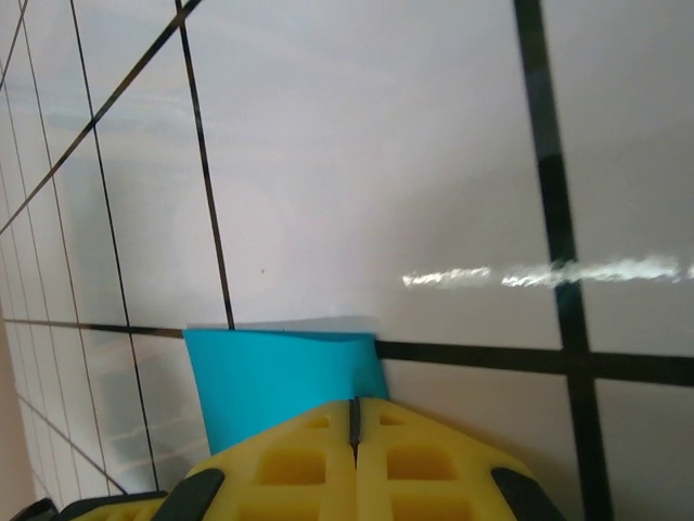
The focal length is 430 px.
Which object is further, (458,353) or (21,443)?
(21,443)

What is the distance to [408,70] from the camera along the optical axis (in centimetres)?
7.6

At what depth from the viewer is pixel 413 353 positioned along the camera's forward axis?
0.277 ft

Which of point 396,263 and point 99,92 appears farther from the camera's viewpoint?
point 99,92

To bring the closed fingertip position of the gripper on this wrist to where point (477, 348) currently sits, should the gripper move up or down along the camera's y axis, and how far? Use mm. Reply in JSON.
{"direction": "up", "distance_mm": 20}

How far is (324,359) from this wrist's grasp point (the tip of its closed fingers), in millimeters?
16

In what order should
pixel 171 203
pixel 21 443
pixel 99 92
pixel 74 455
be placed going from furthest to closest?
pixel 21 443 > pixel 74 455 > pixel 99 92 > pixel 171 203

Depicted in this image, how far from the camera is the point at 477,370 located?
2.95 inches

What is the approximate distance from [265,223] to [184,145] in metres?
0.049

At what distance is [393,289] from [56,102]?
25.1 centimetres

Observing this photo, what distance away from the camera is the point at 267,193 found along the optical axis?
0.111m

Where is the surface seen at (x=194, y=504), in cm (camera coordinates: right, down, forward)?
(-2.0, 3.1, 5.6)

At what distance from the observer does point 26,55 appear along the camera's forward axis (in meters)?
0.273

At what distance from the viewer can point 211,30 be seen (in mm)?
119

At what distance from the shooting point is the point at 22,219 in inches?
14.49

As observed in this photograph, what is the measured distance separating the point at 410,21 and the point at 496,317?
53mm

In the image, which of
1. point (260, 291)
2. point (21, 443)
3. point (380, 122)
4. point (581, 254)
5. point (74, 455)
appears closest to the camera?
point (581, 254)

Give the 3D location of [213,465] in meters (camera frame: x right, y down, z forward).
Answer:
(-0.021, 0.031, 0.065)

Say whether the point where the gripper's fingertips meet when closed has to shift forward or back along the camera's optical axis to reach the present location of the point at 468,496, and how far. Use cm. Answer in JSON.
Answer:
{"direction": "back", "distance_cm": 3.6}

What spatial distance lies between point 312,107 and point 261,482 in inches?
2.94

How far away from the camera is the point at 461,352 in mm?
77

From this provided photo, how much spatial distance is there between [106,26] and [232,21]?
0.318 ft

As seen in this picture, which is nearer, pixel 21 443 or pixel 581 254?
pixel 581 254

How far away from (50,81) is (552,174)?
28.7cm

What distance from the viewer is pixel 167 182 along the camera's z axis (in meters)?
0.152

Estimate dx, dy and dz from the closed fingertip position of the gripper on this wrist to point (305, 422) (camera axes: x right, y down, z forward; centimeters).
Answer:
(-1.0, -0.5, -1.5)

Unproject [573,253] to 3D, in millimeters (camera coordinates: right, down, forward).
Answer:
(33, -2, 61)
